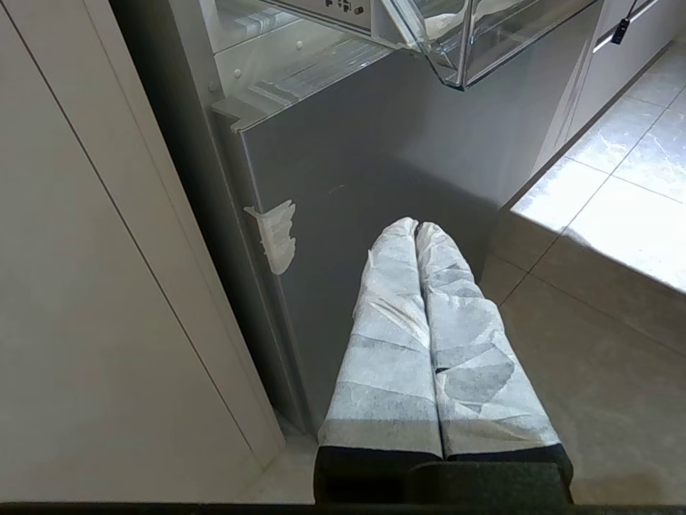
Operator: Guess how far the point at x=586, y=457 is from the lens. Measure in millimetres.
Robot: 922 mm
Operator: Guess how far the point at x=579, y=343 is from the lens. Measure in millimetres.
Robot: 1100 mm
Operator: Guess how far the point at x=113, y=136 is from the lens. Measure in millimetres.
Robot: 389 mm
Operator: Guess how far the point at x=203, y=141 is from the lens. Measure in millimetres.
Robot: 439 mm
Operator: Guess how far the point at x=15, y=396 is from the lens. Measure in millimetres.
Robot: 433 mm
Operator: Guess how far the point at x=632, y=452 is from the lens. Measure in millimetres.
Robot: 920 mm
